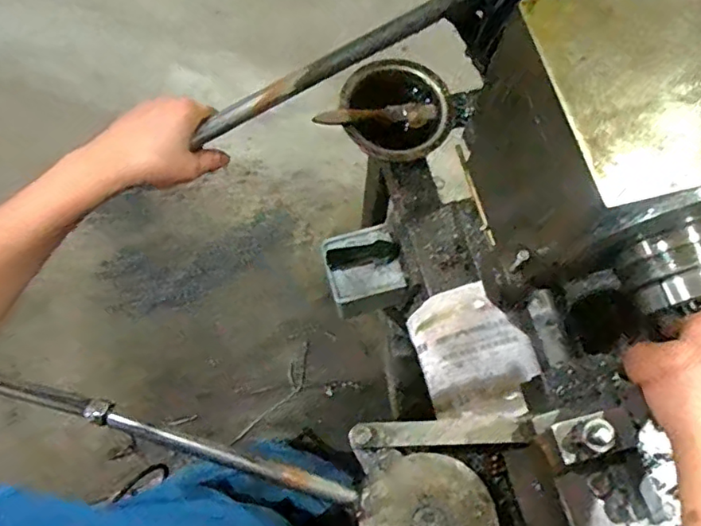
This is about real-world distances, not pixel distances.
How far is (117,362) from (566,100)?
1157mm

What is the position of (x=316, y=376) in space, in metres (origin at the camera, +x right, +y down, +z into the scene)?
(-0.081, 0.270, 1.323)

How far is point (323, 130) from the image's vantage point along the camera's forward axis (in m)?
1.511

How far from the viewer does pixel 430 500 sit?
1.365 ft

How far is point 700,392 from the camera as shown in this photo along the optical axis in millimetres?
324

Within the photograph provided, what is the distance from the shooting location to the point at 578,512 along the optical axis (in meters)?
0.388

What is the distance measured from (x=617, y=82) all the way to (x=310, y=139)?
46.42 inches

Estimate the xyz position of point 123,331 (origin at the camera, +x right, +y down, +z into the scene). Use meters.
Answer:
(-0.523, 0.158, 1.291)

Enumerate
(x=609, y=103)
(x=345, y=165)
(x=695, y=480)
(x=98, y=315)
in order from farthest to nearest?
1. (x=345, y=165)
2. (x=98, y=315)
3. (x=609, y=103)
4. (x=695, y=480)

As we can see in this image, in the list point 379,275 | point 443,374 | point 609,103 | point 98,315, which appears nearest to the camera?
point 609,103

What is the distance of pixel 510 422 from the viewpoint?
16.91 inches

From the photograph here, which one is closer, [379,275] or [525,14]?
[525,14]

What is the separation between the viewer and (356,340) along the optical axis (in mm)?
1413

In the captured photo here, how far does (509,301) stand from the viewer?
0.530 metres

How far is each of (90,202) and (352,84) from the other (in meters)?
0.359

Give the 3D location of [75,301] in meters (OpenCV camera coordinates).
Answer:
(-0.637, 0.090, 1.296)

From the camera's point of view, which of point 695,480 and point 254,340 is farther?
point 254,340

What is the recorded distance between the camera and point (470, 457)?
45.2cm

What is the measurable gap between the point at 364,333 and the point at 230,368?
1.122 feet

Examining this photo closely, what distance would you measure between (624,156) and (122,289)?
1.218 m

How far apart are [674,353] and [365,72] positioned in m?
0.467

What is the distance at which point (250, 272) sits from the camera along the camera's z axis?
1400 mm

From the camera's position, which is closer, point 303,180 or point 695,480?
point 695,480
